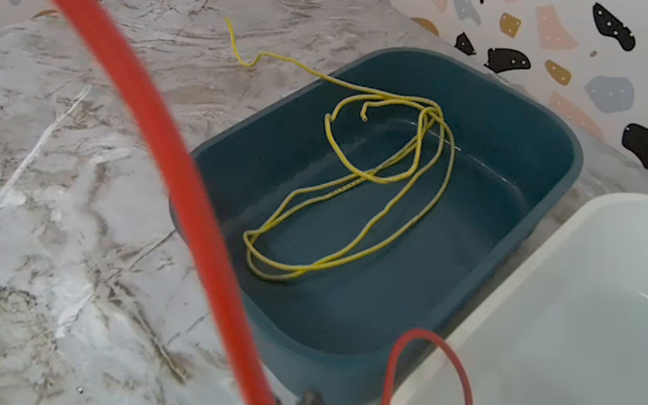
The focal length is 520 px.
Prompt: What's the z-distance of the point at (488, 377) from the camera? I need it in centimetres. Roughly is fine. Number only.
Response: 30

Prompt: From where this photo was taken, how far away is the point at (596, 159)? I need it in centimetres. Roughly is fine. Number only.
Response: 43

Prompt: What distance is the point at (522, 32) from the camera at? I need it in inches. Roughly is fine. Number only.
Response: 19

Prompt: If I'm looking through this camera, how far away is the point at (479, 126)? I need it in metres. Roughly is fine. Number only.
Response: 0.39

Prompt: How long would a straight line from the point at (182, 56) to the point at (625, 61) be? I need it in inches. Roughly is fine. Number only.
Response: 15

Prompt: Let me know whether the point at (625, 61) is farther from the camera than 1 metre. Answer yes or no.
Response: No.

